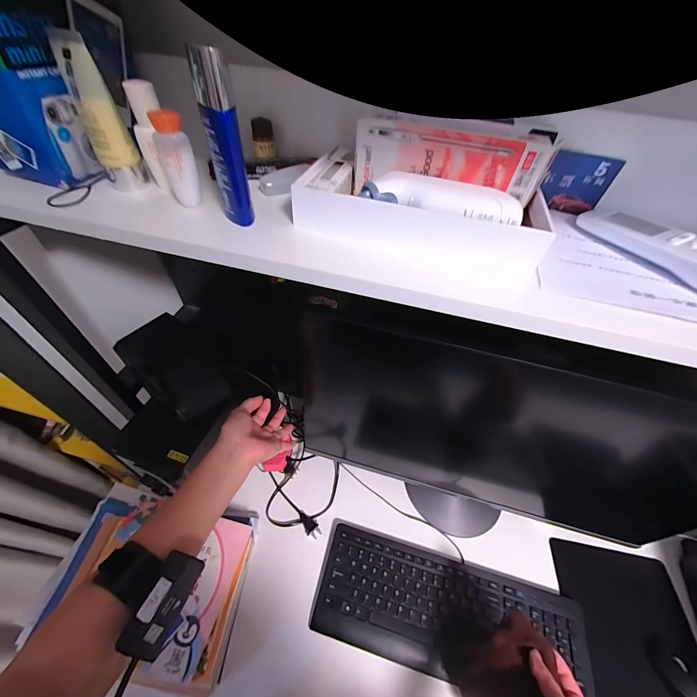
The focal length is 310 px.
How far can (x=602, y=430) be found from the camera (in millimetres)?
651

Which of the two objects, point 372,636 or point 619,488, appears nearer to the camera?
point 372,636

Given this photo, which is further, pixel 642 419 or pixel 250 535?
pixel 642 419

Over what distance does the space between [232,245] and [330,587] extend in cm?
54.3

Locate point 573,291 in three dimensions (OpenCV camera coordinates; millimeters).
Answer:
(167, -42, 226)

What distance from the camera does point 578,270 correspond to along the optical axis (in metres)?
0.245

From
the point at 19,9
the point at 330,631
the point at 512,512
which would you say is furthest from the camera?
the point at 512,512

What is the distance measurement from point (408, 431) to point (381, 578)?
0.943 feet

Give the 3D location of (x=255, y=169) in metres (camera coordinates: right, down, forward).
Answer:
(-0.095, -0.183, 0.313)

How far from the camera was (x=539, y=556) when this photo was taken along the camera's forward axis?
562 mm

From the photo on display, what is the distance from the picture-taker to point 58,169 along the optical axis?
26.9 centimetres

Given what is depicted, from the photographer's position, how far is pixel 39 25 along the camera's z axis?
0.228m

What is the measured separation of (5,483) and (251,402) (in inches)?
29.88

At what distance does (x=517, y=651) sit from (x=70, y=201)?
2.247ft

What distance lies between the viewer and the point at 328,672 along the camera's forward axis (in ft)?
1.481

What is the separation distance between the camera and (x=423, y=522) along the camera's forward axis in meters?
0.587

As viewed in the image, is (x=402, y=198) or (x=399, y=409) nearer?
(x=402, y=198)

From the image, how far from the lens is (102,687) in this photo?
0.795 ft

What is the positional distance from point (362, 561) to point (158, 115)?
0.638 m

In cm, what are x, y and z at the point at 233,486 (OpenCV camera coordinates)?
(-13.1, 15.7, 34.9)

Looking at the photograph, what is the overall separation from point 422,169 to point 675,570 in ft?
2.718

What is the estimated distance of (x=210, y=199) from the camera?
288 mm

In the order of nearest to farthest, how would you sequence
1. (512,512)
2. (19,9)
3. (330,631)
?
(19,9) → (330,631) → (512,512)
